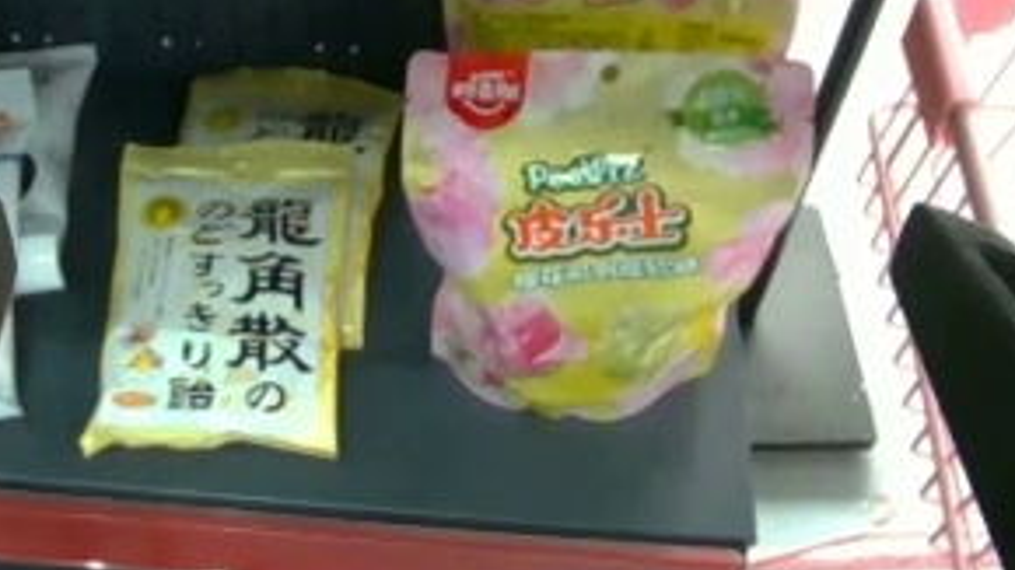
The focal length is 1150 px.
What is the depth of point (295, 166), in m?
0.649
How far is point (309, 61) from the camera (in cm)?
71.1
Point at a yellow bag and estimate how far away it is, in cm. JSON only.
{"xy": [218, 354], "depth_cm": 60.8}
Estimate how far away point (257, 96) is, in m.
0.695
